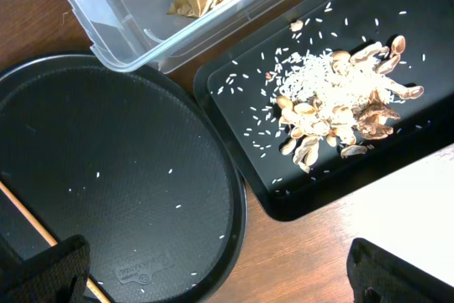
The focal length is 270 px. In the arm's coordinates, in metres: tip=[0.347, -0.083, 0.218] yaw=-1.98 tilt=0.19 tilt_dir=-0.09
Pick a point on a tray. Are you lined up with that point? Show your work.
Tray: pixel (431, 24)
Spot straight below the gripper: (229, 133)
Error right in the image ≈ 0.197 m
Error up in the image ≈ 0.113 m
Image right, in the arm's axes = (cos(yaw), sin(yaw)) = (cos(-1.98), sin(-1.98)) = (-0.398, -0.917)
Image up, in the arm's axes = (-sin(yaw), cos(yaw)) = (0.917, -0.398)
Move = error right * image right + error up * image up = 0.197 * (-0.398, -0.917) + 0.113 * (0.917, -0.398) = (0.025, -0.226) m
Goal = tip + move = (0.347, -0.083) + (0.025, -0.226) = (0.372, -0.309) m
Distance to move = sqrt(0.025^2 + (-0.226)^2) = 0.227 m
Lined up (within 0.02 m)? 0.227 >= 0.02, so no
